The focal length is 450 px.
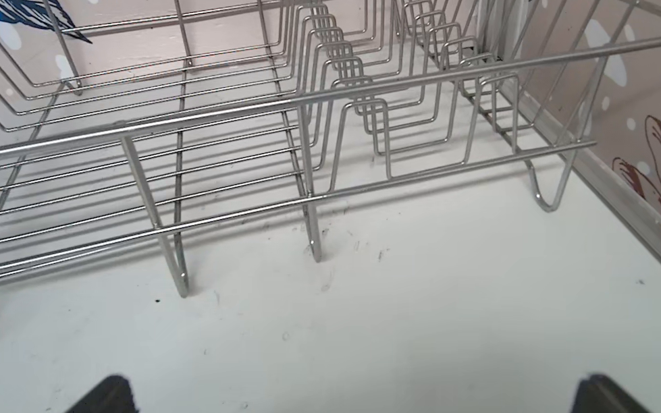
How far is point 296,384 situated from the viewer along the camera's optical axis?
0.233 metres

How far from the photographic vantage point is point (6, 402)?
236 mm

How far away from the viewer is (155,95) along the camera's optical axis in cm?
44.6

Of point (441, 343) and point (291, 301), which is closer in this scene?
point (441, 343)

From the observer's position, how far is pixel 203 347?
25.0 centimetres

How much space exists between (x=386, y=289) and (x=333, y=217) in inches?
2.53

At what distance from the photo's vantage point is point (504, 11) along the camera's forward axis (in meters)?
0.480

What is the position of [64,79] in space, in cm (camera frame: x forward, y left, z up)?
(46.7, 27.3, 12.4)

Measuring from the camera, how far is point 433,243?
287 millimetres

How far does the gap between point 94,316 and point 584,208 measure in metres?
0.305

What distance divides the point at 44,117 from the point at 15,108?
5.2cm

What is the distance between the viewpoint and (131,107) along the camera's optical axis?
432mm

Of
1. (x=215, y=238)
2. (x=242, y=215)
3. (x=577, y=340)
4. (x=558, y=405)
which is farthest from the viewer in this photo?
(x=215, y=238)

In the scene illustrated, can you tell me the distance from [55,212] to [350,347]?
232 mm

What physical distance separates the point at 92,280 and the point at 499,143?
298mm

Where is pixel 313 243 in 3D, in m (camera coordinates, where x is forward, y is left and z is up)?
(0.281, 0.009, -0.019)

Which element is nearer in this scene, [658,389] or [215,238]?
[658,389]

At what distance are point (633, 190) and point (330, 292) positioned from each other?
28.9 cm

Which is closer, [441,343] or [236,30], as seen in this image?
[441,343]

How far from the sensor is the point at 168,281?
282 millimetres

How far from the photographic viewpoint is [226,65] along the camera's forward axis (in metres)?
0.476

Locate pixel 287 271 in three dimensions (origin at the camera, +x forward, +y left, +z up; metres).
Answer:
(0.281, 0.025, -0.034)

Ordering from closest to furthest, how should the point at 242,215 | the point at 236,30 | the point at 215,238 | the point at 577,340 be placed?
the point at 577,340 < the point at 242,215 < the point at 215,238 < the point at 236,30
